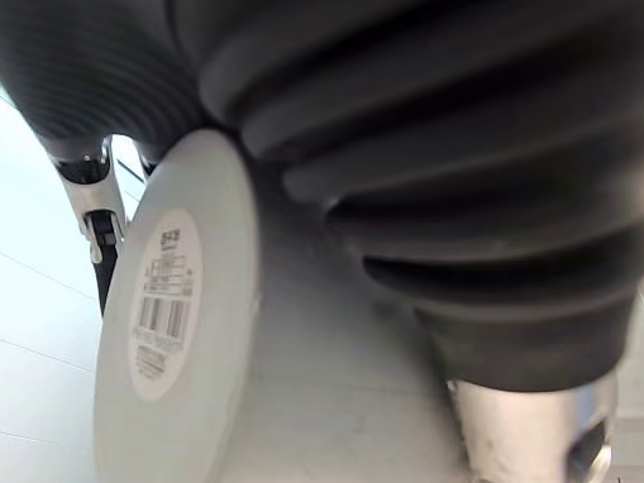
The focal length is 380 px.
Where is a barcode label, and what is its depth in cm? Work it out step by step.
Location: (160, 301)
Opposite edges: (153, 402), (168, 211)
Span in pixels = √((168 - 153)² + (402 - 211)²) = 192 px
True span ≈ 4.1 cm
Distance from the camera = focal length × true span / span in pixels = 380 × 4.1 / 192 = 8.1 cm
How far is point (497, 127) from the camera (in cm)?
4.5
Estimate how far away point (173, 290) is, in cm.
7.9
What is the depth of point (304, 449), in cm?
6.7
